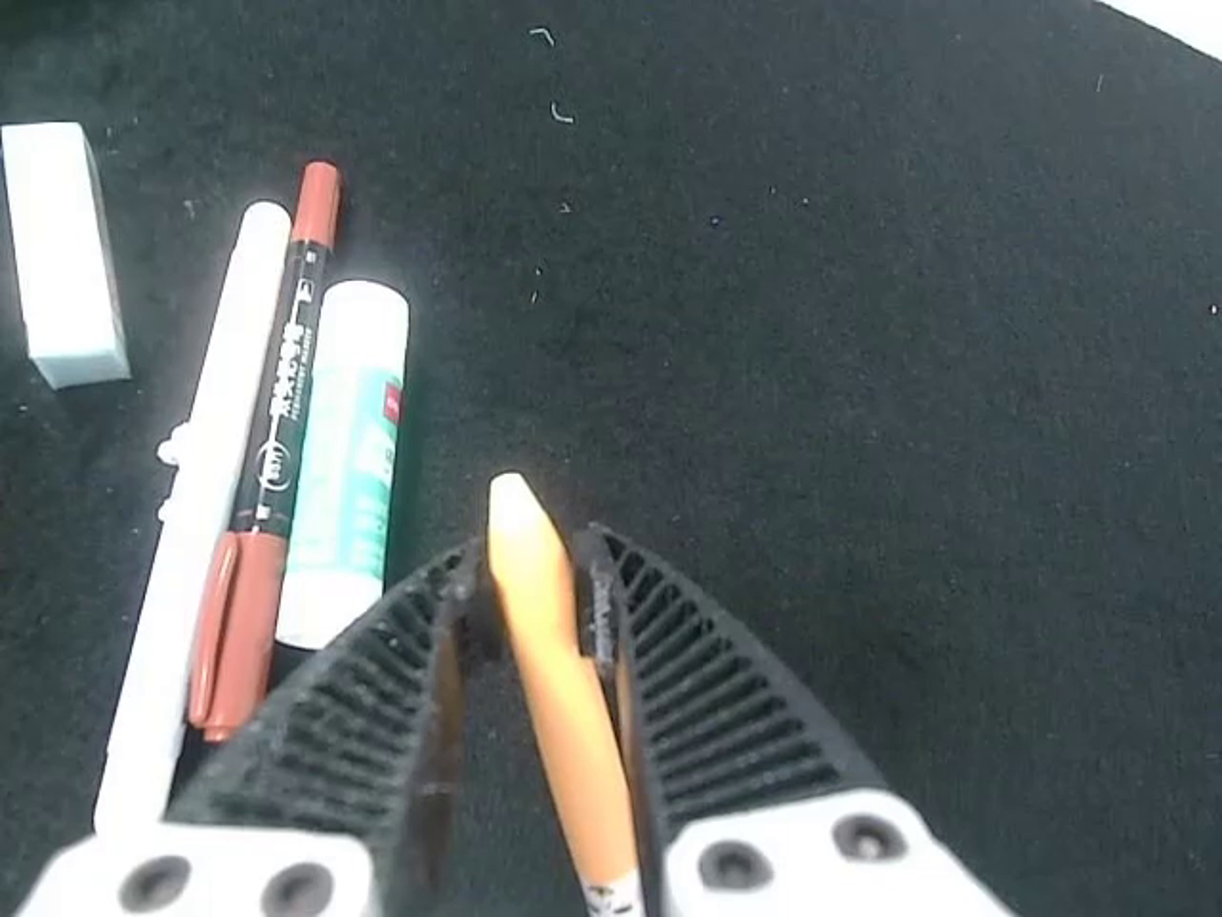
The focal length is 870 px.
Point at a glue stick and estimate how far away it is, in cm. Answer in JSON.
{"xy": [346, 459], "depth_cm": 17.8}
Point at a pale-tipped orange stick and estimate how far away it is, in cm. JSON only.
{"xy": [562, 705], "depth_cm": 13.0}
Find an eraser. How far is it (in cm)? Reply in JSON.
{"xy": [60, 249], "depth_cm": 18.2}
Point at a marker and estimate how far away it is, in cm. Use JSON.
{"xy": [272, 449], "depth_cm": 18.2}
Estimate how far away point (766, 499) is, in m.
0.225
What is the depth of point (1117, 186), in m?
0.316
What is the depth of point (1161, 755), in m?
0.224
